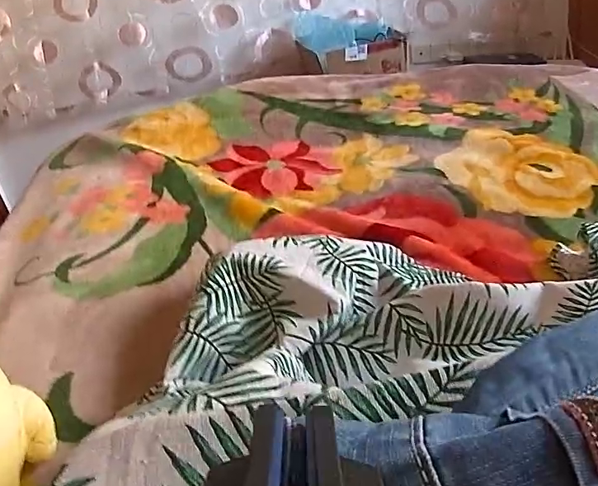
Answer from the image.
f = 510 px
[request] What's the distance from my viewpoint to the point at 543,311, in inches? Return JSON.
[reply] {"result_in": 15.9}
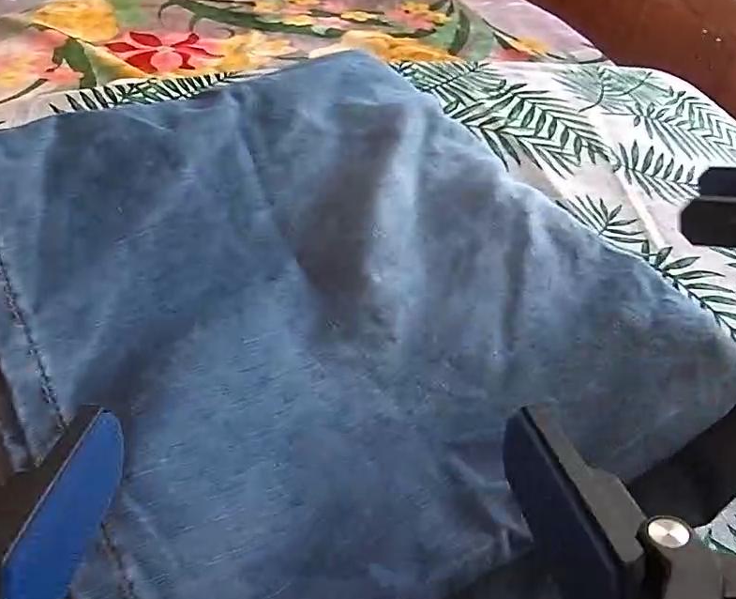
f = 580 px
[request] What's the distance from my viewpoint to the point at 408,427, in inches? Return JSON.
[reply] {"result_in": 7.3}
